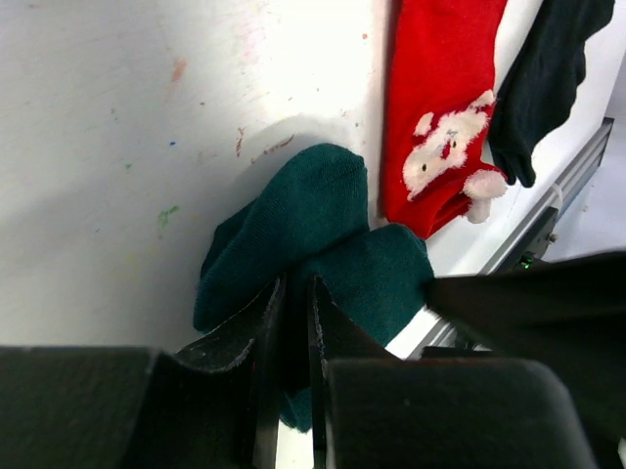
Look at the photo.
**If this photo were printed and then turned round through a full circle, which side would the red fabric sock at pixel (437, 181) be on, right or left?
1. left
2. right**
2

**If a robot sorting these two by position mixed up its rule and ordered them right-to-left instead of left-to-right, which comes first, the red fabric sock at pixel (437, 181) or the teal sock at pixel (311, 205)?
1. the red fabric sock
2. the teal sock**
1

